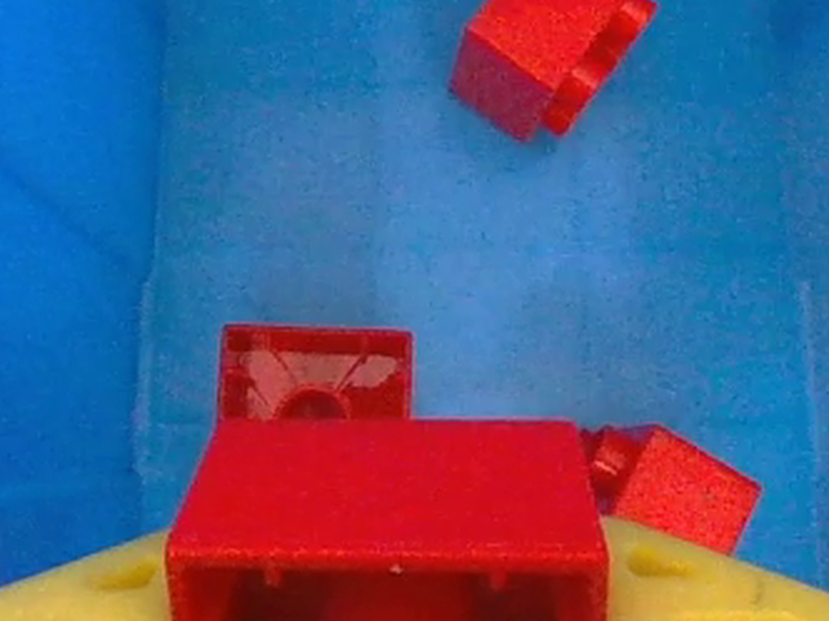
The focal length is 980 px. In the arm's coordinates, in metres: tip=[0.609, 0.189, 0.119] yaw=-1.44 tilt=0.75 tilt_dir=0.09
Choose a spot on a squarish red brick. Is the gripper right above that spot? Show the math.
Squarish red brick: pixel (383, 532)
Going straight down, the gripper lands at: (391, 571)
Gap right in the picture: about -0.001 m
Gap up in the picture: about 0.004 m
Picture right, in the arm's axes = (cos(yaw), sin(yaw)) = (cos(-1.44), sin(-1.44)) = (0.130, -0.991)
Picture up, in the arm's axes = (-sin(yaw), cos(yaw)) = (0.991, 0.130)
Move = gap right * picture right + gap up * picture up = -0.001 * (0.130, -0.991) + 0.004 * (0.991, 0.130) = (0.004, 0.002) m
Goal = tip + move = (0.609, 0.189) + (0.004, 0.002) = (0.613, 0.191) m
Distance to move = sqrt(0.004^2 + 0.002^2) = 0.004 m
Lined up (within 0.02 m)? 0.004 < 0.02, so yes
